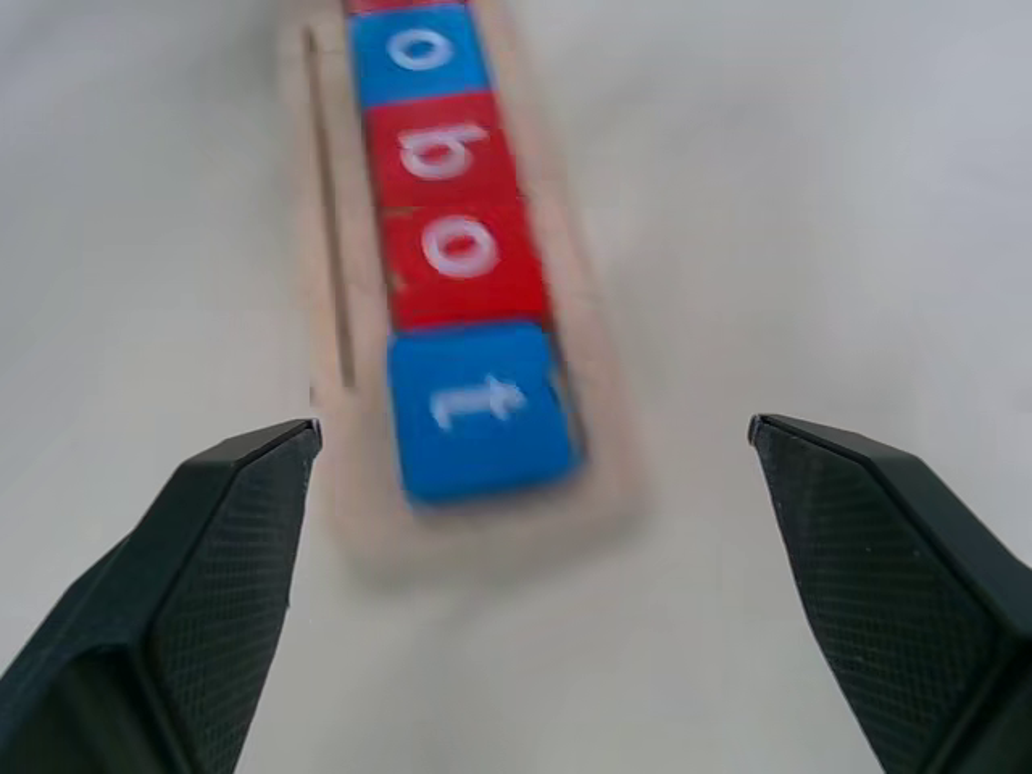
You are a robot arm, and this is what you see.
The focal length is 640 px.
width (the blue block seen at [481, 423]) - 0.030 m
